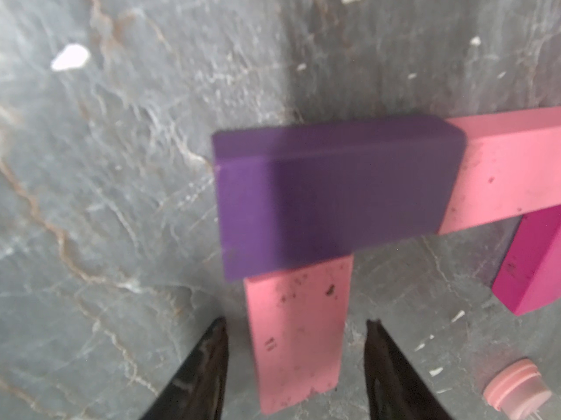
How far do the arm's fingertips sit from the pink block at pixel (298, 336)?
Around 0.013 metres to the pink block at pixel (298, 336).
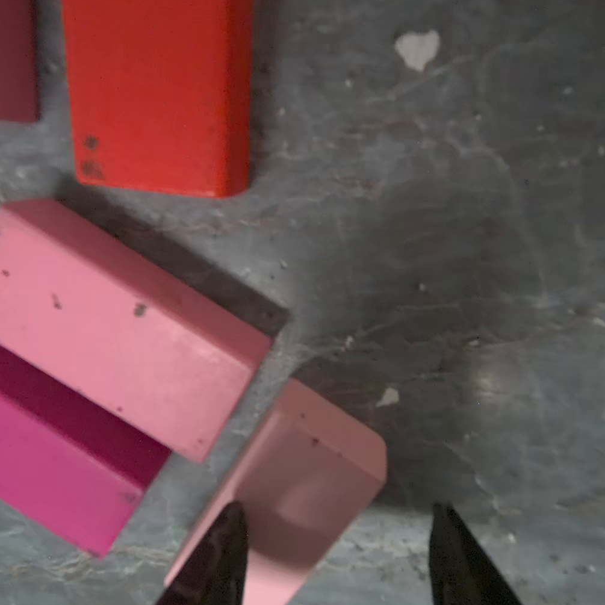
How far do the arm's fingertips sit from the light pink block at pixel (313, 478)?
Around 0.012 metres to the light pink block at pixel (313, 478).
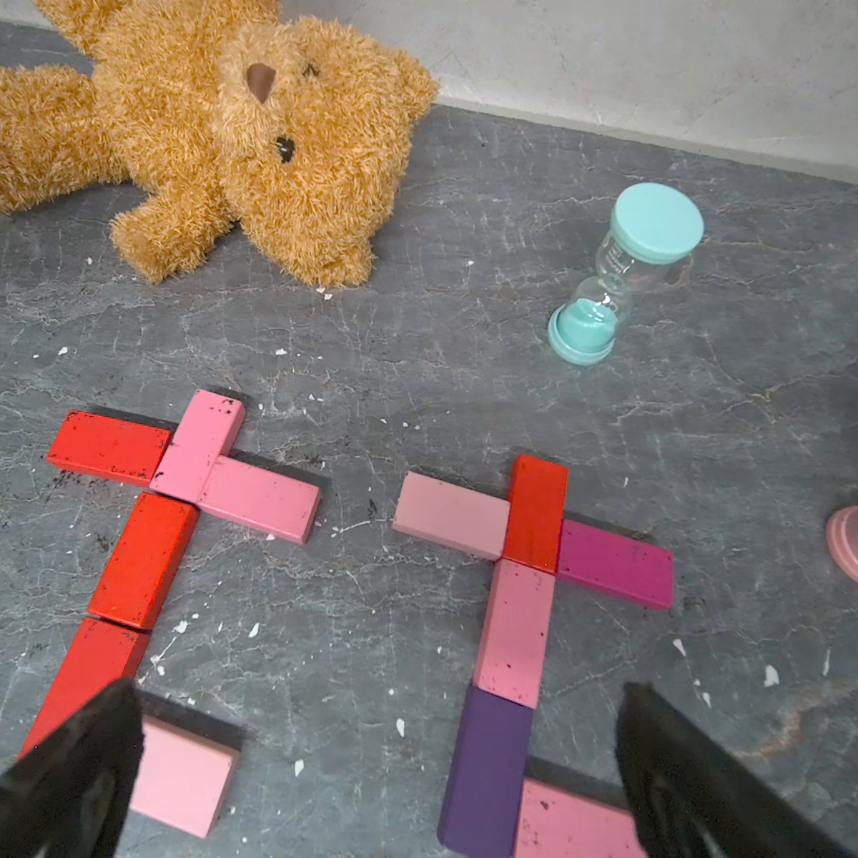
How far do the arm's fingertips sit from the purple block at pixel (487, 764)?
Around 0.158 metres to the purple block at pixel (487, 764).
